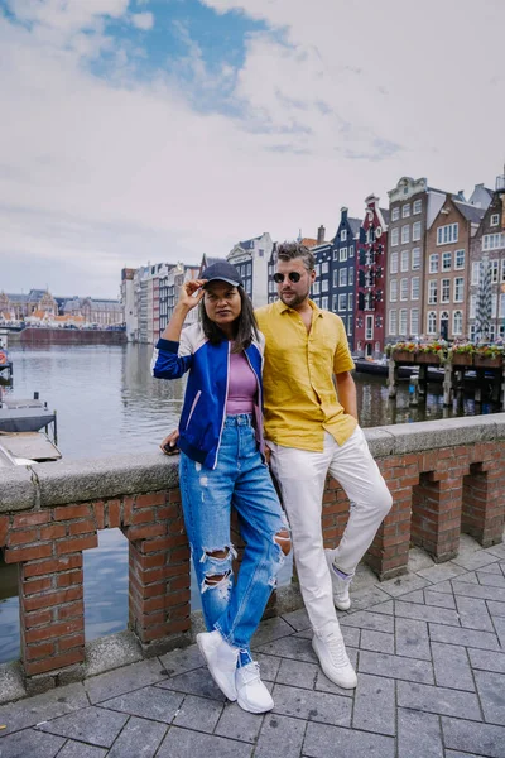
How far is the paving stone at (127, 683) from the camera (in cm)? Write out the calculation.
Endpoints: (86, 693), (162, 667)
Physical size ≈ 36.4 cm
Apparent size = √((162 − 86)² + (693 − 667)²) = 80 px
Focal length ≈ 540 px
Distance from the camera = focal length × physical size ÷ apparent size = 540 × 36.4 ÷ 80 = 245.7 cm
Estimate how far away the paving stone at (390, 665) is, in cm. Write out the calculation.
Endpoints: (358, 664), (432, 671)
Physical size ≈ 35.4 cm
Apparent size = √((432 − 358)² + (671 − 664)²) = 74 px
Distance from the camera = focal length × physical size ÷ apparent size = 540 × 35.4 ÷ 74 = 258.3 cm
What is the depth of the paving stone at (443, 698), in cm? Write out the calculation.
Endpoints: (397, 697), (478, 705)
Physical size ≈ 35.5 cm
Apparent size = √((478 − 397)² + (705 − 697)²) = 81 px
Distance from the camera = focal length × physical size ÷ apparent size = 540 × 35.5 ÷ 81 = 236.7 cm
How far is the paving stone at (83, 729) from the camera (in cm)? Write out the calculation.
Endpoints: (43, 724), (112, 741)
Physical size ≈ 28.4 cm
Apparent size = √((112 − 43)² + (741 − 724)²) = 71 px
Distance from the camera = focal length × physical size ÷ apparent size = 540 × 28.4 ÷ 71 = 216.0 cm
